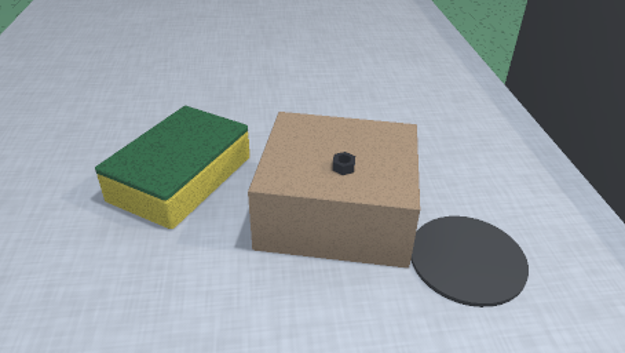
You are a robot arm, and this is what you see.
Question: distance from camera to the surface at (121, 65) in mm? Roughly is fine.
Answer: 623 mm.

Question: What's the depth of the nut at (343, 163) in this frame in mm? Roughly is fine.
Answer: 361 mm.

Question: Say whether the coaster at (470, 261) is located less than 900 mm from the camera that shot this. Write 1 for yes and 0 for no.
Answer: 1

